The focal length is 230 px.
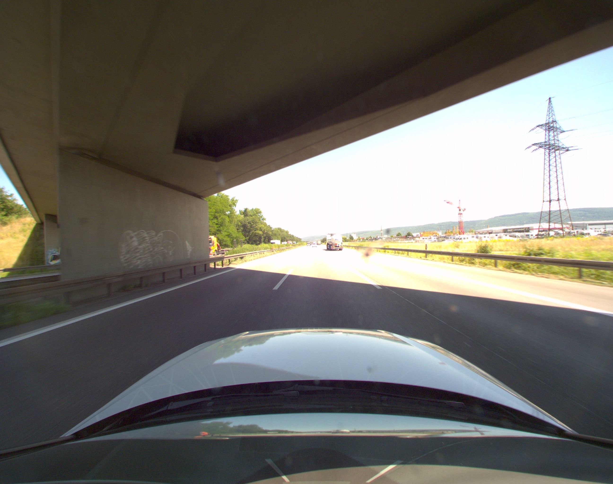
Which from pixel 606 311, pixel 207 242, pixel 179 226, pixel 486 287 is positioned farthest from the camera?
pixel 207 242

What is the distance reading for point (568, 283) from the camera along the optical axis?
7891 millimetres

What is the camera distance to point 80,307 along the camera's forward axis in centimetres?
559

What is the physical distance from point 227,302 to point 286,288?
224 cm

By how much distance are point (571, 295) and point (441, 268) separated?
6.43m

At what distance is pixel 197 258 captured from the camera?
47.1 feet

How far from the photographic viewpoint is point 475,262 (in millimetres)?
16635

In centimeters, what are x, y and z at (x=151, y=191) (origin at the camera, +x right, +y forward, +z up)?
(-725, 1044, 221)

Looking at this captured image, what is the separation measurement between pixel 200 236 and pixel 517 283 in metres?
16.0

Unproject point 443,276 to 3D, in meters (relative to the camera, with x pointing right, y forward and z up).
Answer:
(5.66, 9.80, -1.52)

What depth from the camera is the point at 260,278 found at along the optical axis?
10.2 metres

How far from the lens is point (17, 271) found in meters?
21.9

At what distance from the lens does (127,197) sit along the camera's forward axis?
9059 mm

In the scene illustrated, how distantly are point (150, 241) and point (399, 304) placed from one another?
1056 cm

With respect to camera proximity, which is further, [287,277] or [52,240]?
[52,240]

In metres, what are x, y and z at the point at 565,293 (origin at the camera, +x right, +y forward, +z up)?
(7.15, 6.44, -1.46)

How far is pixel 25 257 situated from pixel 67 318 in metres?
33.0

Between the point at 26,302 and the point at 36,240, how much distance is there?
36020 mm

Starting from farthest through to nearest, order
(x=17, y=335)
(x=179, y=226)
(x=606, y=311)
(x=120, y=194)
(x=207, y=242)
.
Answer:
1. (x=207, y=242)
2. (x=179, y=226)
3. (x=120, y=194)
4. (x=606, y=311)
5. (x=17, y=335)

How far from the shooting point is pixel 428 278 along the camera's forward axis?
9257 millimetres

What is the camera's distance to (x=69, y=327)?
4.30 metres

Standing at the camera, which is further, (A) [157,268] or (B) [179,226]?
(B) [179,226]

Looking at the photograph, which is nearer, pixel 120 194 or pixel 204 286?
pixel 204 286
